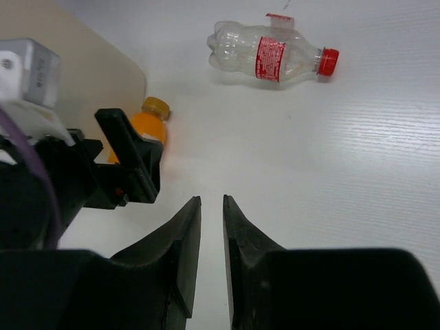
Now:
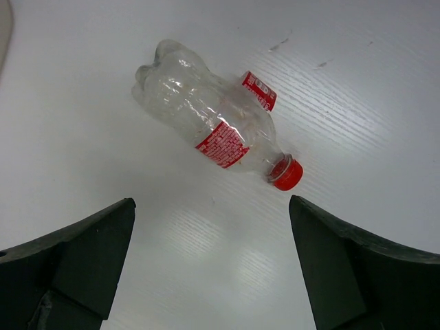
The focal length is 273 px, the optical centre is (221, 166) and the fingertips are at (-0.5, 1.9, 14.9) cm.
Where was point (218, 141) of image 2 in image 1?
[264, 50]
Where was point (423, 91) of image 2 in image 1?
out of view
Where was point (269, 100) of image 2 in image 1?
[286, 17]
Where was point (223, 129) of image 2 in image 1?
[264, 41]
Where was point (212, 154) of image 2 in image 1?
[266, 64]
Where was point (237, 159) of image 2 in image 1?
[282, 55]
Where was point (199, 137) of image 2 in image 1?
[253, 56]
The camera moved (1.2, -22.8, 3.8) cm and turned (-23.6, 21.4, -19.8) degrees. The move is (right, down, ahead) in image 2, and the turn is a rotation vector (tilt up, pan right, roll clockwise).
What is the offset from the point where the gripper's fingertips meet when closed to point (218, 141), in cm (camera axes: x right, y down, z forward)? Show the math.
In image 1: (264, 50)
Lens distortion: small
Corrected for the turn = (264, 50) rotated by (23.6, -21.4, 19.8) degrees = (231, -104)
Disparity in y = -104 - 141 = -245 px
Pixels from centre = -104 - 166 = -270 px
Depth = (focal length * move down - pixels from centre * move ahead) / disparity = (273 * (-22.8) - (-270) * 3.8) / (-245) = (-6224.4 - (-1026)) / (-245) = -5198.4 / (-245) = 21.2 cm
Right of the camera = (x - centre x) * depth / focal length = (218 - 221) * 21.2 / 273 = -0.2 cm
Down from the camera = (y - centre y) * depth / focal length = (141 - 166) * 21.2 / 273 = -1.9 cm
Offset = (right, down, depth) - fingertips = (-0.2, -1.9, 21.2) - (-0.5, 1.9, 14.9) = (0.3, -3.8, 6.3) cm
Between the fingers? no
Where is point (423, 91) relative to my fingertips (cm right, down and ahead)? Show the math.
In image 1: out of view, so can't triangulate
Depth ~ 24.2 cm
Right of the camera ~ 18.2 cm
Down from the camera ~ -6.8 cm
Offset = (right, down, depth) - fingertips = (18.2, -6.8, 24.2) - (-0.5, 1.9, 14.9) = (18.7, -8.7, 9.3) cm
Between the fingers? no
